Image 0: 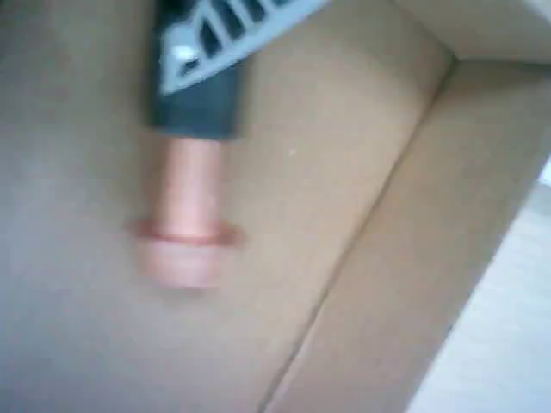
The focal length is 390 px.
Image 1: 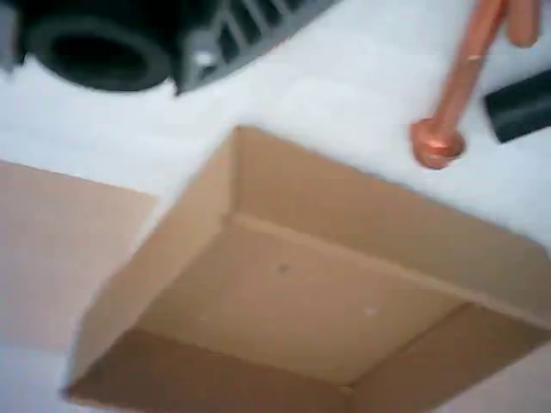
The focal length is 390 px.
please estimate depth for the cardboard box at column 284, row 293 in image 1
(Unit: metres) About 0.369 meters.
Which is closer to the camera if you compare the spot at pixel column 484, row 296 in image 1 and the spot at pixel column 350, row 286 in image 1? The spot at pixel column 484, row 296 in image 1.
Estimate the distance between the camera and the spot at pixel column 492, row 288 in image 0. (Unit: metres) About 0.150 meters.
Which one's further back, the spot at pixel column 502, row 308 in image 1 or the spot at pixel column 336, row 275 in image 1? The spot at pixel column 336, row 275 in image 1.
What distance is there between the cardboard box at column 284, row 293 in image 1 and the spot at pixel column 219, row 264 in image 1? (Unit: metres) About 0.070 meters.
